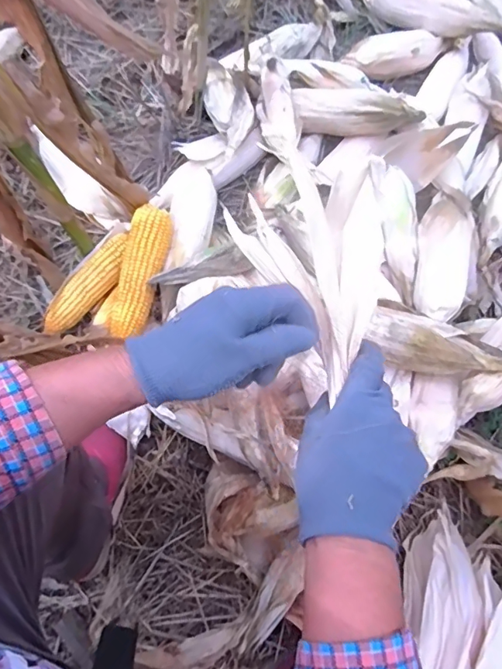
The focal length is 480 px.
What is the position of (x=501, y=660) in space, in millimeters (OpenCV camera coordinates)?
(327, 425, 621)

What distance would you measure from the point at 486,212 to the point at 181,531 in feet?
2.46

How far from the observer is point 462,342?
2.165ft

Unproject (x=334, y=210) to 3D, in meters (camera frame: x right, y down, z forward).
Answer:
(0.065, -0.097, 0.372)

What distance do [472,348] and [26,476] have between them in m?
0.58

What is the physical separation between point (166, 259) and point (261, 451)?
32.7 centimetres

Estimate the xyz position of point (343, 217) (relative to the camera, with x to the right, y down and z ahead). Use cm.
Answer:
(7.2, -9.1, 37.3)

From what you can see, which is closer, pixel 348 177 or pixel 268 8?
pixel 348 177

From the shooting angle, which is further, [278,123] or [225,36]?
[225,36]

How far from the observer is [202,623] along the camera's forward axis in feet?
2.28

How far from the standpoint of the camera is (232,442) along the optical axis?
68.4 cm

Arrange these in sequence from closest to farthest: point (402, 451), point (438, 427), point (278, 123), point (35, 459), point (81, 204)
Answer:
point (35, 459) → point (402, 451) → point (438, 427) → point (278, 123) → point (81, 204)

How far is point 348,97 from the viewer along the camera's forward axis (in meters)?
0.82

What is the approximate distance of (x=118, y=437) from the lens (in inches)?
27.55

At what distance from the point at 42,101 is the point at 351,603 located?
527mm

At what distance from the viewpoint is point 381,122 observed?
83.4 cm

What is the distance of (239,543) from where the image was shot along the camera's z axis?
0.69 m

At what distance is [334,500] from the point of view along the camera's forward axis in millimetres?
303

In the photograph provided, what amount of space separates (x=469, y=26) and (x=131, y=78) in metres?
0.66

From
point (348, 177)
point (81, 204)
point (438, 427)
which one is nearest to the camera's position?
point (348, 177)

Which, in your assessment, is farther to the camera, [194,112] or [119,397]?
[194,112]

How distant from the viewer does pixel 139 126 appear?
95.5cm

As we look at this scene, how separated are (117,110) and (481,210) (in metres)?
0.73
